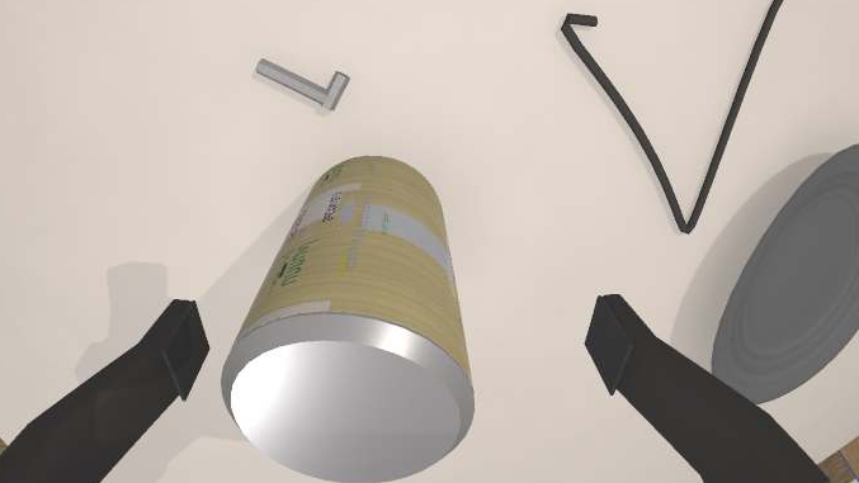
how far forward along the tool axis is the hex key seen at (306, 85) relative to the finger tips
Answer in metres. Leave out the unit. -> 0.096
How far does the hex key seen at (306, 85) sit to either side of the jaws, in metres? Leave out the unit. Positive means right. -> -0.037
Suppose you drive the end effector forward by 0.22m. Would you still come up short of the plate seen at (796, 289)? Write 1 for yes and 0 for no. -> 0
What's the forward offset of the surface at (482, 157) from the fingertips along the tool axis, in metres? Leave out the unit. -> 0.100
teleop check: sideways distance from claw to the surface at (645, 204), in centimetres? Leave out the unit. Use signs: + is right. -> 13.0
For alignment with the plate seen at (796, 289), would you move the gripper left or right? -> right
